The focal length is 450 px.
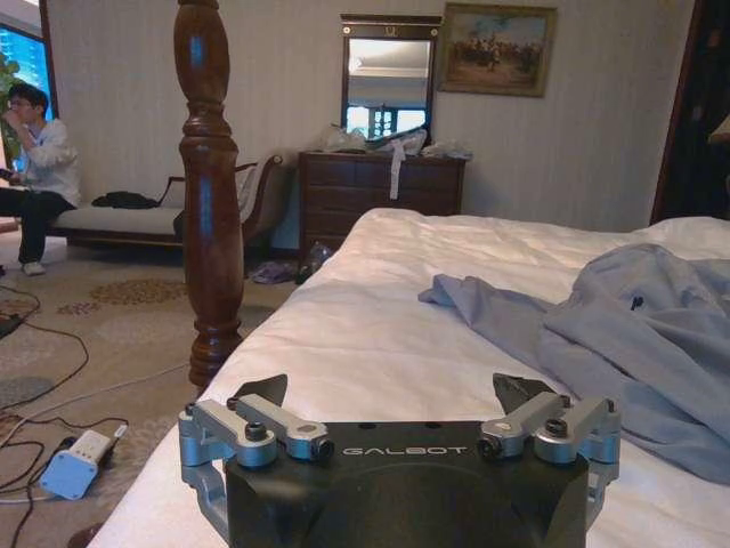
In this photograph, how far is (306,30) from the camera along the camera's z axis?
3420 millimetres

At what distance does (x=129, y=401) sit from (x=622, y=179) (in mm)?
3654

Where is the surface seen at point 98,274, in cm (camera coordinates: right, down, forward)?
(-183.7, -3.7, 305.7)

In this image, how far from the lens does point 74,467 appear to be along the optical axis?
1.058 m

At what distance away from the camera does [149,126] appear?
12.057 feet

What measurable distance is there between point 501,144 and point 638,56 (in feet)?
3.782

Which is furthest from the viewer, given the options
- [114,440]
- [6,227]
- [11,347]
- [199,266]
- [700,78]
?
[6,227]

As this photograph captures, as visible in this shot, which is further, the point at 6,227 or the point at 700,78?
the point at 6,227

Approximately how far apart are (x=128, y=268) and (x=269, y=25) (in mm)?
2120

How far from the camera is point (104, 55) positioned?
11.726 feet

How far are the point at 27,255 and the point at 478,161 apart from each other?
3.300 meters

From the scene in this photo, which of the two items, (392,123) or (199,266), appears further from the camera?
(392,123)

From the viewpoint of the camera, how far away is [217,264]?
733 millimetres

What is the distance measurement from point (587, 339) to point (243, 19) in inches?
151.09

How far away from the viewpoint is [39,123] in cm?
304.3

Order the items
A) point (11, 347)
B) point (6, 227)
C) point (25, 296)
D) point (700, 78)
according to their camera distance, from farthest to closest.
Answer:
point (6, 227) > point (700, 78) > point (25, 296) > point (11, 347)

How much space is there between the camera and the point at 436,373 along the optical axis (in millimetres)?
390

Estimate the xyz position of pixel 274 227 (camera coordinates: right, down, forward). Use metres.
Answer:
(-0.727, -0.408, 3.527)

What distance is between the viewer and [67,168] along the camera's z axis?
3172mm

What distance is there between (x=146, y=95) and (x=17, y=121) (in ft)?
3.150

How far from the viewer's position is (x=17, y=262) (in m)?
3.146

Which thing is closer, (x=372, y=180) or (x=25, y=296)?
(x=25, y=296)

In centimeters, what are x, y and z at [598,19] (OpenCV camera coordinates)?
(169.7, -191.0, 328.0)
